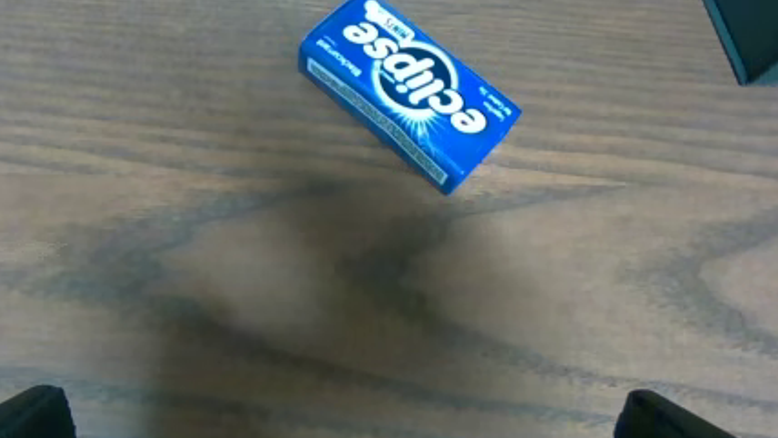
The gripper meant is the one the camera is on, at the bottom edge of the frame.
The lateral correction needed for the blue rectangular Eclipse mint box at pixel <409, 89> is to the right.
According to the wrist camera, the blue rectangular Eclipse mint box at pixel <409, 89> sits relative to the claw's center line at two centimetres up.
Measured along the approach axis, the fingertips are short of the blue rectangular Eclipse mint box at pixel <409, 89> by fourteen centimetres.
